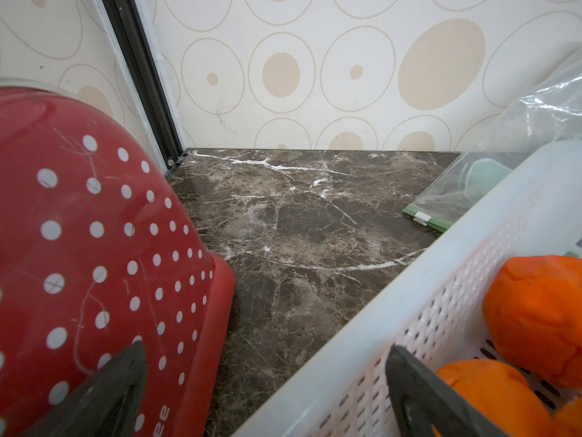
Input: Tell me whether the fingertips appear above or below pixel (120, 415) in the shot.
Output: Above
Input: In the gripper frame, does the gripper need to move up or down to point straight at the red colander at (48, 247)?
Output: up
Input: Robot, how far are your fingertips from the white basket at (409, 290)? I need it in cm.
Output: 8.0
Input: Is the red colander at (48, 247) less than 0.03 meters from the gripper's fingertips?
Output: No
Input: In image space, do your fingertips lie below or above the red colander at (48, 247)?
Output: Below
